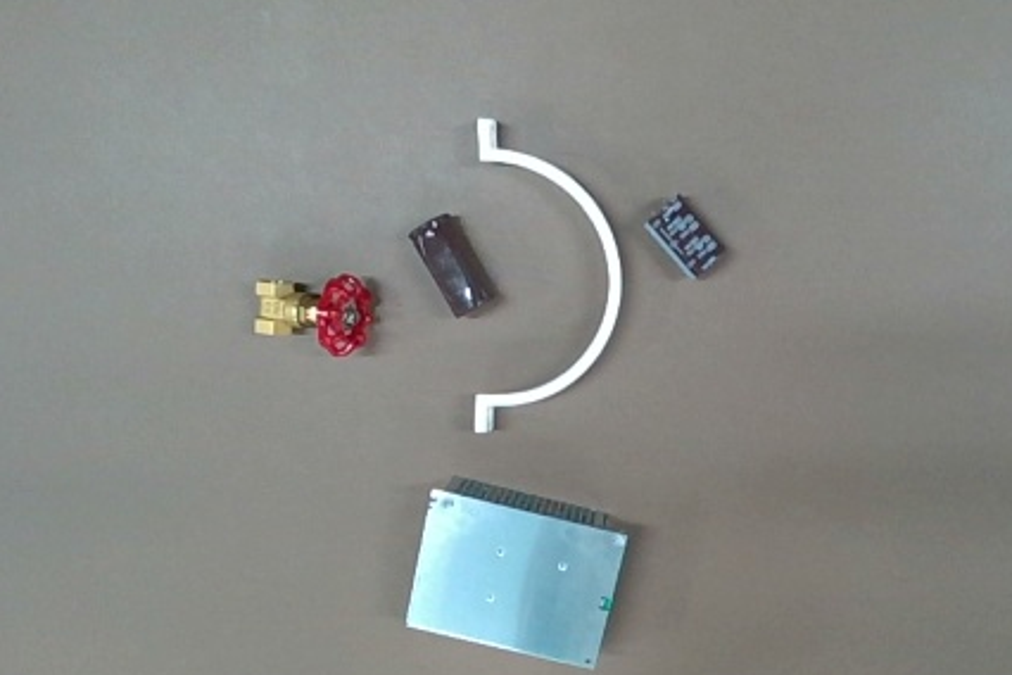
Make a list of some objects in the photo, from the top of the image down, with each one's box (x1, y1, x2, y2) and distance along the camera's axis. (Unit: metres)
1. white curved bracket: [475, 119, 622, 433]; 0.567 m
2. silver metal power supply: [406, 478, 627, 668]; 0.603 m

